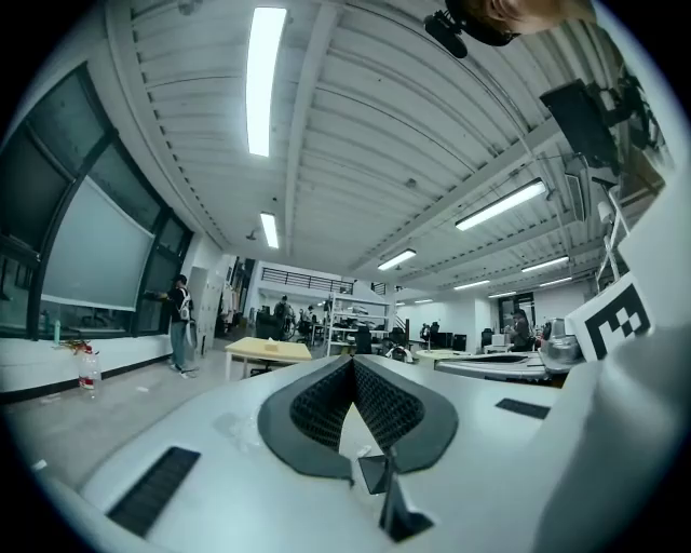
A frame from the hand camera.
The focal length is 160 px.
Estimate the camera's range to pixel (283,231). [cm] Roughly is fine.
Roughly 322 cm.

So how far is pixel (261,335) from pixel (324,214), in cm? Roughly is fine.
Roughly 245 cm.

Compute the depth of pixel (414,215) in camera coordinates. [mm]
Roughly 2375 mm.

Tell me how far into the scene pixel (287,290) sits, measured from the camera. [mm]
Roughly 6090 mm.

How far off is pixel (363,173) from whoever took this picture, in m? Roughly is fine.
Roughly 1.75 m.

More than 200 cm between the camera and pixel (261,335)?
Yes.

